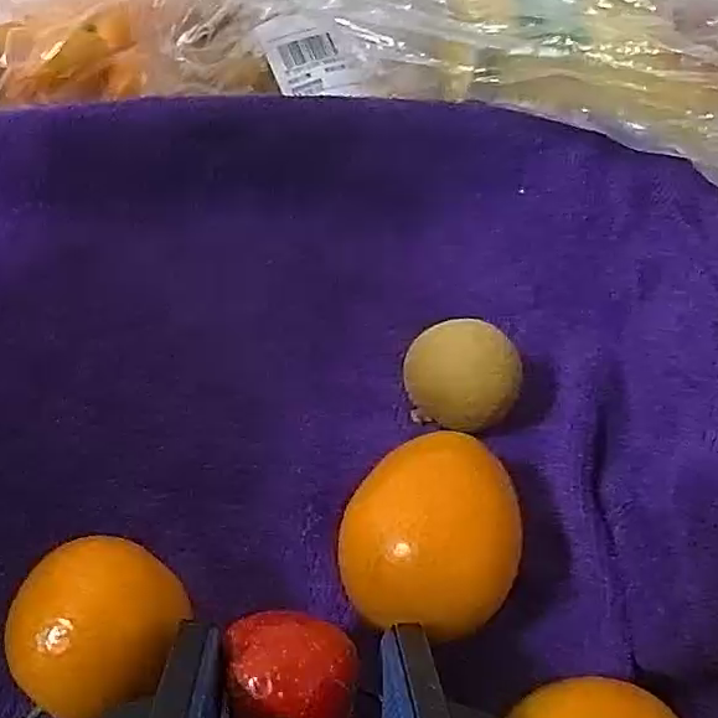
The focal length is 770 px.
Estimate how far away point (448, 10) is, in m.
0.19
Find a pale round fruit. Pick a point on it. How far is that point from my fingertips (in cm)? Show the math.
Where the fingertips would meet: at (307, 663), depth ≈ 12.9 cm
Pale round fruit: at (463, 375), depth ≈ 15.6 cm
Forward = object depth − fingertip depth = 15.6 − 12.9 = 2.7 cm
Right of the fingertips ≈ 3.3 cm
Down from the fingertips ≈ -5.3 cm
Straight-line distance = √(forward² + right² + down²) = √(2.7² + 3.3² + (-5.3)²) = 6.8 cm
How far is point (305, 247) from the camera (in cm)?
21.2
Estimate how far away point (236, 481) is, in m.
0.16
